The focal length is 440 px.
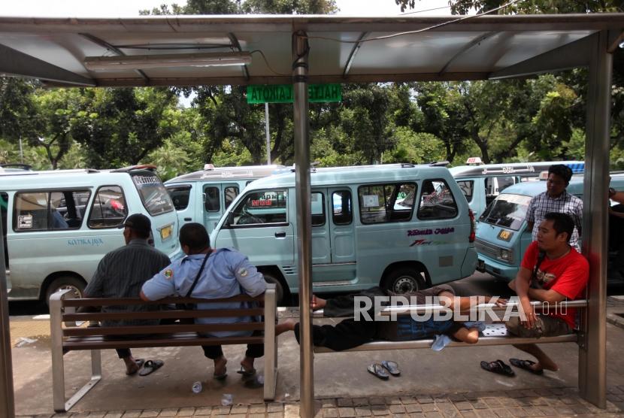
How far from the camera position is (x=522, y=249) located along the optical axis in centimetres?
645

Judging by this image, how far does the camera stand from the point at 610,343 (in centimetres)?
446

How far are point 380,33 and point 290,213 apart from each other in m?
3.34

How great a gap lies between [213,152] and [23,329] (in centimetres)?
1309

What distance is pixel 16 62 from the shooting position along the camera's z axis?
10.9 feet

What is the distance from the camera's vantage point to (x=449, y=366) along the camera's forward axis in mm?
4020

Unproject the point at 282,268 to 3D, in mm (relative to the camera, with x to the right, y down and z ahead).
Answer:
(-419, 844, 6207)

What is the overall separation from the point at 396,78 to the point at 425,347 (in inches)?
98.1

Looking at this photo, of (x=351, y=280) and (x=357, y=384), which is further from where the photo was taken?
(x=351, y=280)

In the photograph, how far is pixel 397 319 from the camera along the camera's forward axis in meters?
3.35

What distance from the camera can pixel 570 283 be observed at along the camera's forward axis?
3250 mm

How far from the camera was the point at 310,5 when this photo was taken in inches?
546

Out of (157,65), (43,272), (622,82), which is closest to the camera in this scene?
(157,65)

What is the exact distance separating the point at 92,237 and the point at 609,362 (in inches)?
245

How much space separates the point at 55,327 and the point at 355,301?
229 cm

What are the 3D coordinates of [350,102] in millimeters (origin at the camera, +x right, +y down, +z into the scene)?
(1323, -3636, 15031)

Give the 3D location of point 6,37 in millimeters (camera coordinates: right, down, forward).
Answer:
(-2058, -1152, 2961)

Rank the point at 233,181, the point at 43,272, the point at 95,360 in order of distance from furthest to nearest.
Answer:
the point at 233,181, the point at 43,272, the point at 95,360

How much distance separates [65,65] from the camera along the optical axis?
148 inches

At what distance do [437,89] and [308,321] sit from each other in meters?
19.7

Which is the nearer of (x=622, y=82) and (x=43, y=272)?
(x=622, y=82)

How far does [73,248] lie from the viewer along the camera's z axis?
6.10 metres

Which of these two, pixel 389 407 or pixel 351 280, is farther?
pixel 351 280
